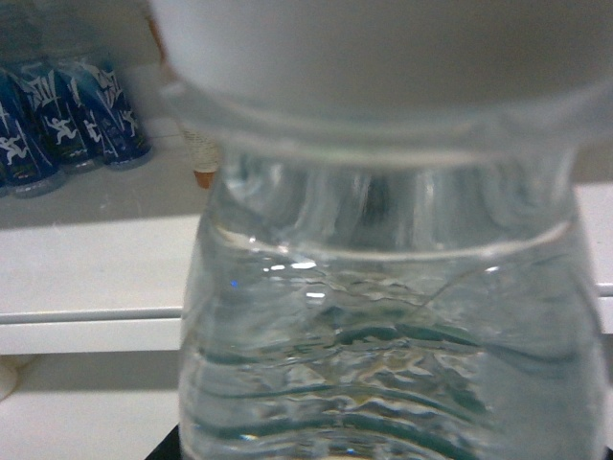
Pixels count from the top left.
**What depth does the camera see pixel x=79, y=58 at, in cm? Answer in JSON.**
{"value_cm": 44.4}

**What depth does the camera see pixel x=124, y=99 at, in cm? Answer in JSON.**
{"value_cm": 50.8}

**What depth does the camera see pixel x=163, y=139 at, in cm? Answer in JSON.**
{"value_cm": 57.2}

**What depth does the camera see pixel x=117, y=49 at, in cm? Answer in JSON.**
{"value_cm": 49.3}

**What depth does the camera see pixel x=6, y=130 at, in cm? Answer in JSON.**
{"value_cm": 45.5}

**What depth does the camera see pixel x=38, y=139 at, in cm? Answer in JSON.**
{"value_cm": 49.0}

